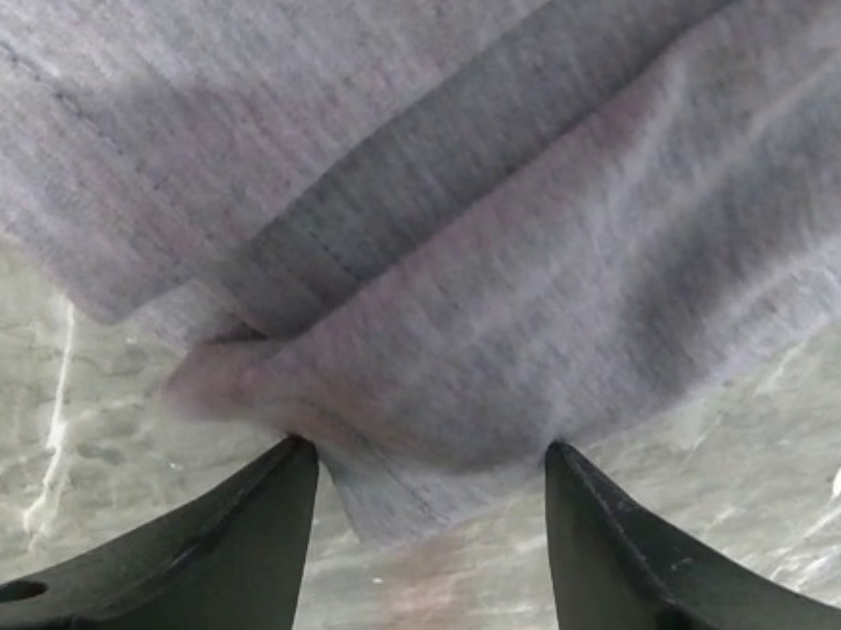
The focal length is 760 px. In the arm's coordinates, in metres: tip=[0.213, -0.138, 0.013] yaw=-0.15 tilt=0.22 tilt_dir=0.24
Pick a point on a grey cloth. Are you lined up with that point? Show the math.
Grey cloth: pixel (488, 172)
Where the gripper would land: (427, 456)
Gap right in the image ≈ 0.011 m
Gap up in the image ≈ 0.061 m
Image right, in the arm's axes = (cos(yaw), sin(yaw)) = (cos(-0.15), sin(-0.15)) = (0.989, -0.149)
Image up, in the arm's axes = (-sin(yaw), cos(yaw)) = (0.149, 0.989)
Move = gap right × image right + gap up × image up = 0.011 × (0.989, -0.149) + 0.061 × (0.149, 0.989) = (0.020, 0.059) m
New position = tip + move = (0.213, -0.138) + (0.020, 0.059) = (0.233, -0.079) m
Distance to move = √(0.020² + 0.059²) = 0.062 m
Lined up (within 0.02 m)? 0.062 ≥ 0.02, so no
